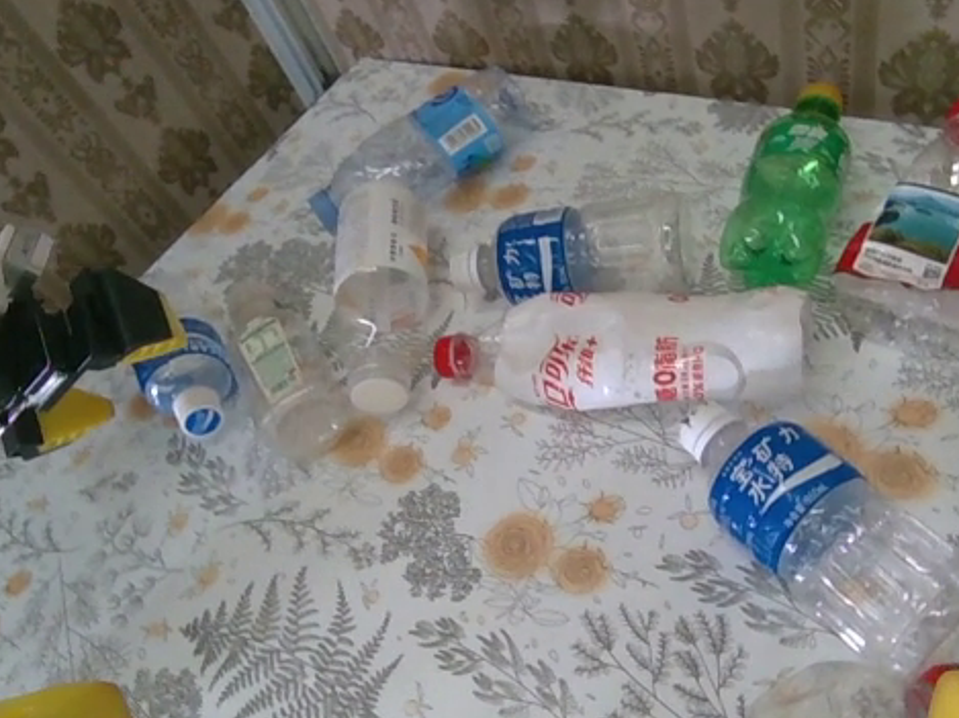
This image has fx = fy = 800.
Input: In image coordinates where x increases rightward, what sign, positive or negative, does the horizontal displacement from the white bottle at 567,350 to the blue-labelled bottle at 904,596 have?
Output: Positive
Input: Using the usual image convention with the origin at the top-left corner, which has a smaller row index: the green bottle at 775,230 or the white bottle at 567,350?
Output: The green bottle
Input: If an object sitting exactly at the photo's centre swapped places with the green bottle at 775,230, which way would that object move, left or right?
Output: Right
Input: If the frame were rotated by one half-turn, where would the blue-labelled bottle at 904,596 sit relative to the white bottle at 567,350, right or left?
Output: Left
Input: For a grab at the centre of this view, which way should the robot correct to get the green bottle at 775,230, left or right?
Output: Right
